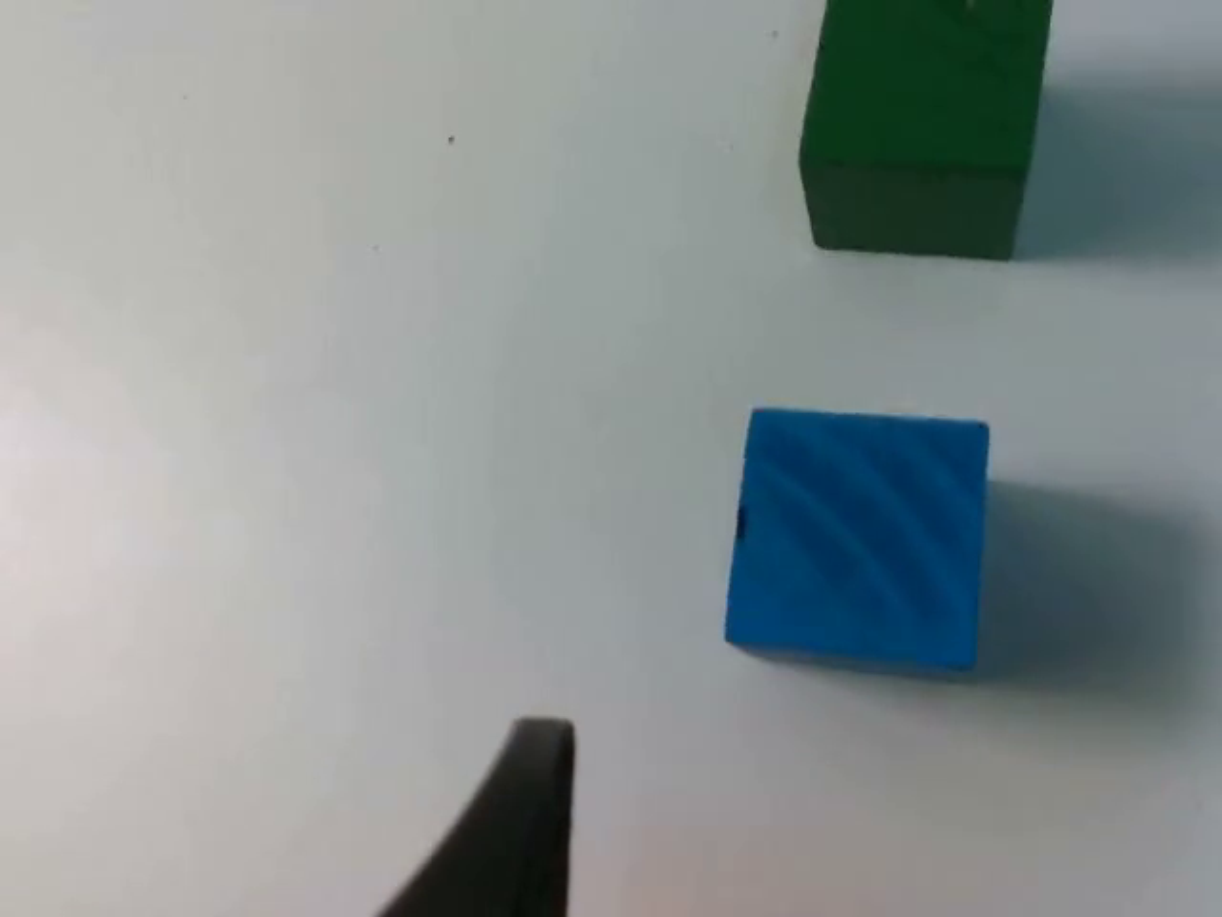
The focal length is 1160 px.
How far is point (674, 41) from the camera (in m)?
0.332
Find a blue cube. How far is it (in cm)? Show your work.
Position in the image: (860, 539)
Endpoints: (736, 531), (984, 549)
Size in pixels = √((984 - 736)² + (549 - 531)²) = 249 px
Physical size ≈ 4.9 cm
Distance from the camera = focal length × physical size / size in pixels = 1160 × 4.9 / 249 = 22.8 cm
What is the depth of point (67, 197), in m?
0.373
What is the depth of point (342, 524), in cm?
32.1
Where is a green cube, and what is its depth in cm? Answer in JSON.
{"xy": [927, 127], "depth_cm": 25.5}
